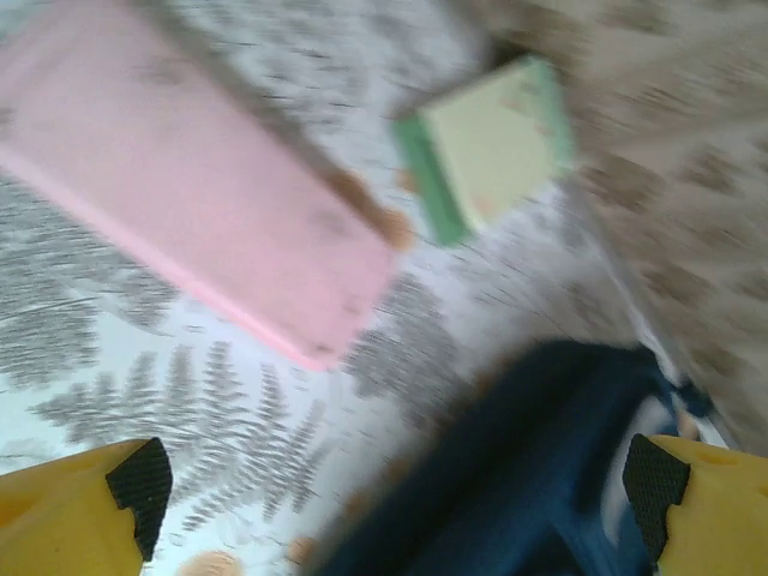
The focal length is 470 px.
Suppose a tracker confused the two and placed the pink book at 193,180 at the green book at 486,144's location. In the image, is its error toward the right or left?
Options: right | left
right

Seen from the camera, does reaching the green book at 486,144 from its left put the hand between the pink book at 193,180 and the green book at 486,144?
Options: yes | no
yes

